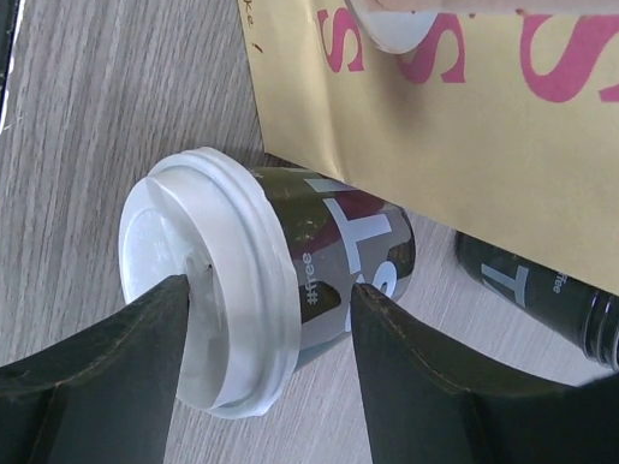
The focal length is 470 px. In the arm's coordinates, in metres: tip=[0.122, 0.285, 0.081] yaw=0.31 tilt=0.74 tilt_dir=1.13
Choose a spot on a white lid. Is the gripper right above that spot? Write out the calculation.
White lid: at (200, 220)
Where the gripper would land: (267, 291)
Error right in the picture ≈ -0.019 m
Error up in the picture ≈ 0.026 m
Picture right, in the arm's axes = (cos(yaw), sin(yaw)) = (cos(0.31), sin(0.31)) = (0.952, 0.305)
Picture up, in the arm's axes = (-sin(yaw), cos(yaw)) = (-0.305, 0.952)
Move = error right × picture right + error up × picture up = -0.019 × (0.952, 0.305) + 0.026 × (-0.305, 0.952) = (-0.026, 0.019) m
Goal = tip + move = (0.122, 0.285) + (-0.026, 0.019) = (0.096, 0.304) m
Distance to move = √((-0.026)² + 0.019²) = 0.032 m
Lined up (within 0.02 m)? 0.032 ≥ 0.02, so no
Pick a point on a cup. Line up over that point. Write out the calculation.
Cup: at (272, 244)
Where the gripper would land: (267, 291)
Error right in the picture ≈ -0.002 m
Error up in the picture ≈ 0.019 m
Picture right, in the arm's axes = (cos(yaw), sin(yaw)) = (cos(0.31), sin(0.31)) = (0.952, 0.305)
Picture up, in the arm's axes = (-sin(yaw), cos(yaw)) = (-0.305, 0.952)
Move = error right × picture right + error up × picture up = -0.002 × (0.952, 0.305) + 0.019 × (-0.305, 0.952) = (-0.008, 0.017) m
Goal = tip + move = (0.122, 0.285) + (-0.008, 0.017) = (0.114, 0.302) m
Distance to move = √((-0.008)² + 0.017²) = 0.019 m
Lined up before the move (within 0.02 m)? 0.019 < 0.02, so yes
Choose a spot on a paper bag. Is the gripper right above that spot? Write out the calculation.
Paper bag: at (510, 130)
Where the gripper would land: (267, 291)
Error right in the picture ≈ 0.022 m
Error up in the picture ≈ 0.057 m
Picture right, in the arm's axes = (cos(yaw), sin(yaw)) = (cos(0.31), sin(0.31)) = (0.952, 0.305)
Picture up, in the arm's axes = (-sin(yaw), cos(yaw)) = (-0.305, 0.952)
Move = error right × picture right + error up × picture up = 0.022 × (0.952, 0.305) + 0.057 × (-0.305, 0.952) = (0.004, 0.061) m
Goal = tip + move = (0.122, 0.285) + (0.004, 0.061) = (0.126, 0.346) m
Distance to move = √(0.004² + 0.061²) = 0.061 m
Lined up (within 0.02 m)? 0.061 ≥ 0.02, so no
